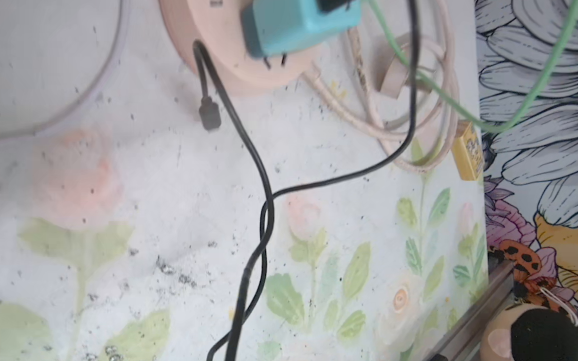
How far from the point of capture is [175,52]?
19.0 centimetres

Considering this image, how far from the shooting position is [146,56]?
0.584ft

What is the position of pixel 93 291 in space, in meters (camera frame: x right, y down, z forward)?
(-0.103, 0.055, 0.160)

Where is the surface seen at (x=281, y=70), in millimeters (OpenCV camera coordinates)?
(-6, -60, 206)

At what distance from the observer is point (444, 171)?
40.8 centimetres

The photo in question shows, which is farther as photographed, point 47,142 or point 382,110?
point 382,110

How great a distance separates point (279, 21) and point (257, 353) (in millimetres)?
200

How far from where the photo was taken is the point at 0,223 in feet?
0.434

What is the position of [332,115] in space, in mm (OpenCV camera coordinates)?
(31, -48, 282)

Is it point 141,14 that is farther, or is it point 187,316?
point 187,316

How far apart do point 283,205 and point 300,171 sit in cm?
2.9

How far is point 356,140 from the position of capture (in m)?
0.304

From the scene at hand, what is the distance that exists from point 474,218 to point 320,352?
284mm

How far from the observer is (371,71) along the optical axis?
31.3 centimetres

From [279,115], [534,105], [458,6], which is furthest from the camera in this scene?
[534,105]

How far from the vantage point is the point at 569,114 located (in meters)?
0.473

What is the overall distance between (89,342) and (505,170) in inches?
21.89

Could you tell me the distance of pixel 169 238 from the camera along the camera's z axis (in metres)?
0.189

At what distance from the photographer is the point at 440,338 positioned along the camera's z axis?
424 mm

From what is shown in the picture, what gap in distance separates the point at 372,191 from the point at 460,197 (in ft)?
0.551

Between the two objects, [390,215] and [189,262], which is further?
[390,215]

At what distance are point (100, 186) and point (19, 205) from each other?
0.037 m

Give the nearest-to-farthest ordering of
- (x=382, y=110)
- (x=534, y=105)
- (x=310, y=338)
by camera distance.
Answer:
(x=310, y=338) → (x=382, y=110) → (x=534, y=105)
